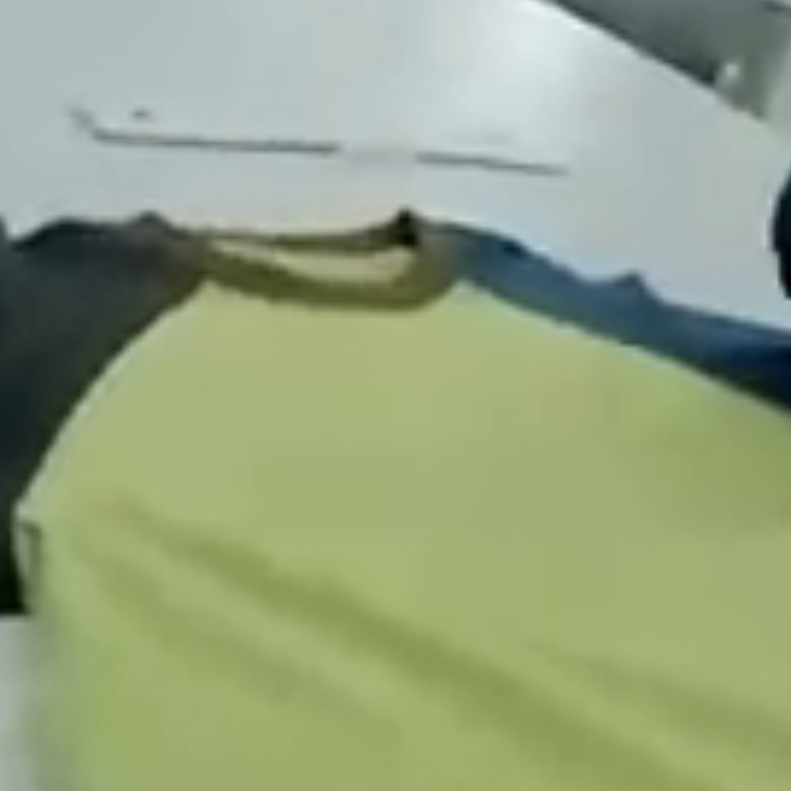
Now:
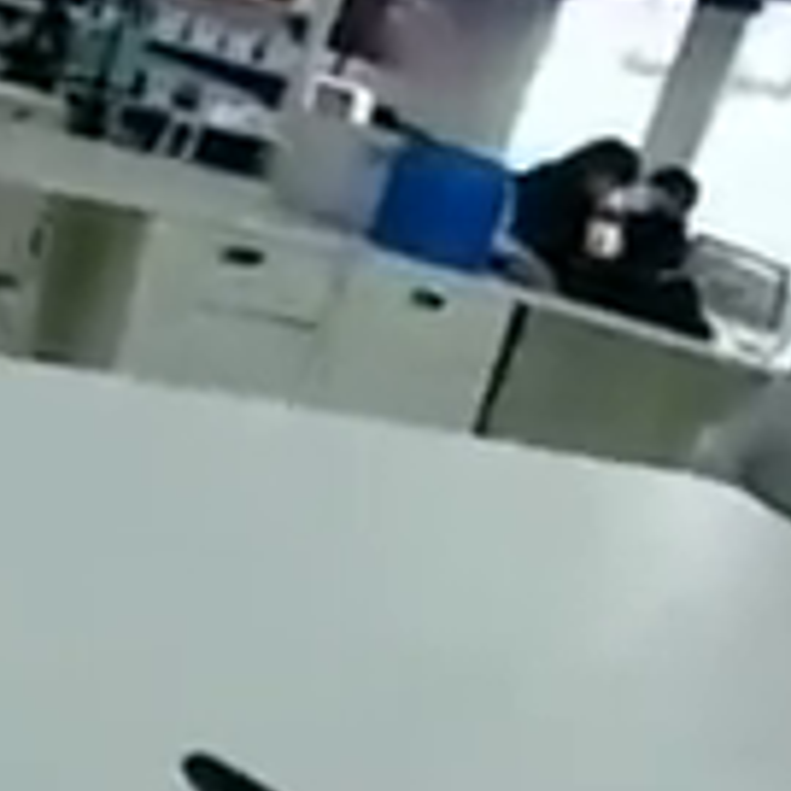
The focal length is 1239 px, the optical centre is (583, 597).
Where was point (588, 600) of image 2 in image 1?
[369, 31]
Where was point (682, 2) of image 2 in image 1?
out of view
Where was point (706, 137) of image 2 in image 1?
out of view
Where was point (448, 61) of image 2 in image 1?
out of view
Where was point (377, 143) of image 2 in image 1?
out of view
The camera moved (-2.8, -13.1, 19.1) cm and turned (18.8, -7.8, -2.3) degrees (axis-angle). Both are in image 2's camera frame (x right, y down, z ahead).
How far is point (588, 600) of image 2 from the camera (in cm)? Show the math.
Same point in image 1: (369, 31)
Lens distortion: too large to triangulate
Estimated depth ≈ 76.7 cm
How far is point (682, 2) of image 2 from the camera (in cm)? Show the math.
Same point in image 1: out of view, so can't triangulate
Estimated depth ≈ 544.7 cm
